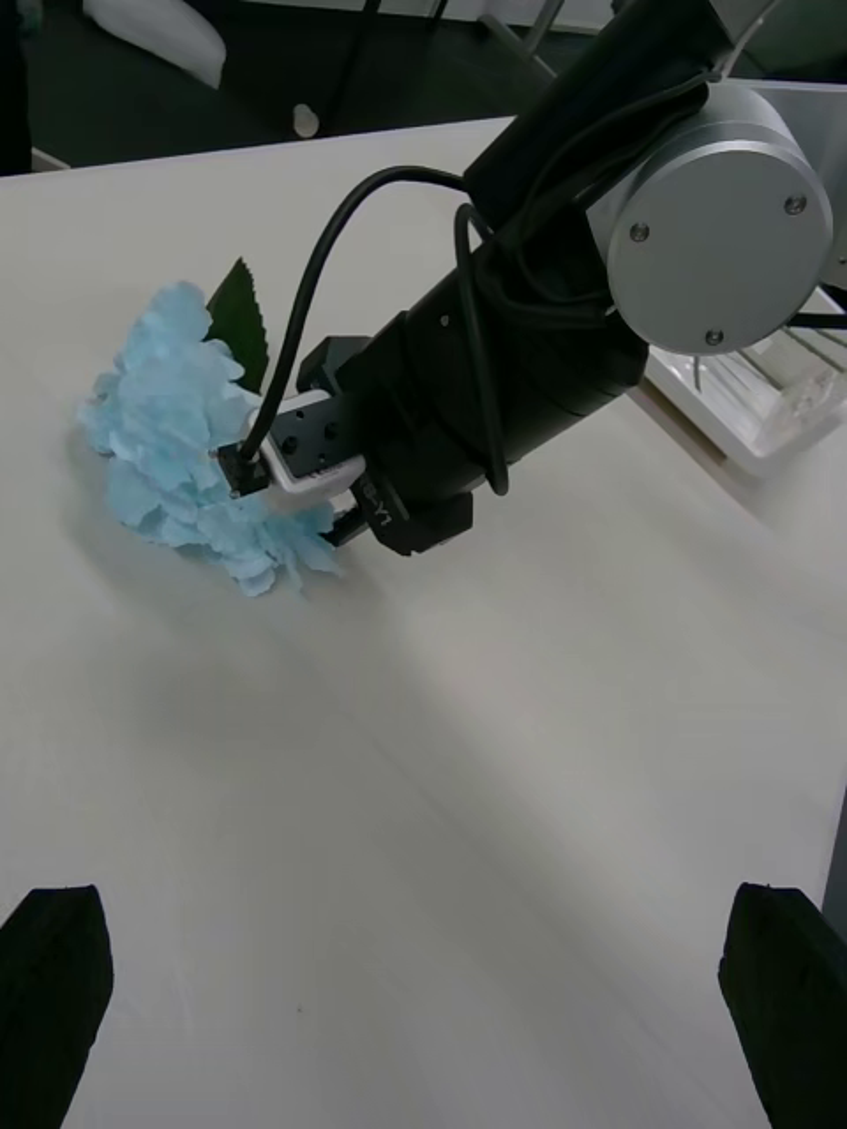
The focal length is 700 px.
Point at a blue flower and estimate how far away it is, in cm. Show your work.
Position in the image: (175, 433)
Edge pixels: (124, 347), (269, 589)
Size in the image = √((269 - 124)² + (589 - 347)²) = 282 px
True size ≈ 14.6 cm
Depth = focal length · true size / size in the image = 700 · 14.6 / 282 = 36.2 cm
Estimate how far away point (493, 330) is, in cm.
27.2
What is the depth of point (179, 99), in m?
1.859
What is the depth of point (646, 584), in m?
0.546
